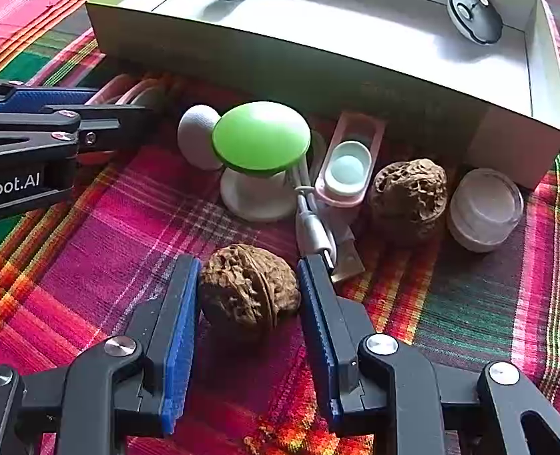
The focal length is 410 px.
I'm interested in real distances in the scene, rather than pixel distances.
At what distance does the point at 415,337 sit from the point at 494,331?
3.1 cm

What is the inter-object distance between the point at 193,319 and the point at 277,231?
0.052 meters

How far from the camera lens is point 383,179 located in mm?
134

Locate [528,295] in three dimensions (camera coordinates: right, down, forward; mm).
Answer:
(93, 29, 133)

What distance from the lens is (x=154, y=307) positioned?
0.095 meters

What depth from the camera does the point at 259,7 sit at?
0.229 m

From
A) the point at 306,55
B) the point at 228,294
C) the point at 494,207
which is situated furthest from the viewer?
the point at 306,55

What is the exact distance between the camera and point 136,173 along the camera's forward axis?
6.44 inches

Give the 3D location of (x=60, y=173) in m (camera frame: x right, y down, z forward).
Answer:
(-0.057, -0.013, 0.096)

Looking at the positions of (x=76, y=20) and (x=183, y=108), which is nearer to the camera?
(x=183, y=108)

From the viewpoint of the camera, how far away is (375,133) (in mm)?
147

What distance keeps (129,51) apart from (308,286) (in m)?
0.166

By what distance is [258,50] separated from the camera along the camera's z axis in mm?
161

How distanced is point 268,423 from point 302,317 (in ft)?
0.118

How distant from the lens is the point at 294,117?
0.453 feet

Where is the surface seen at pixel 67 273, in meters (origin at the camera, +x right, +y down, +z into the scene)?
(-0.079, 0.019, 0.139)

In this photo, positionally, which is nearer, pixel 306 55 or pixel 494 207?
pixel 494 207

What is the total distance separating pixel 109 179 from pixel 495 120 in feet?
0.520

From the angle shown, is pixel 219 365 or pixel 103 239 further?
pixel 103 239

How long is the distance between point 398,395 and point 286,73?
0.451 feet

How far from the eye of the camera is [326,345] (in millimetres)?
85

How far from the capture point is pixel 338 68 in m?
0.152

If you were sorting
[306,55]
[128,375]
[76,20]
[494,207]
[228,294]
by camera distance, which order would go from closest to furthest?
1. [128,375]
2. [228,294]
3. [494,207]
4. [306,55]
5. [76,20]
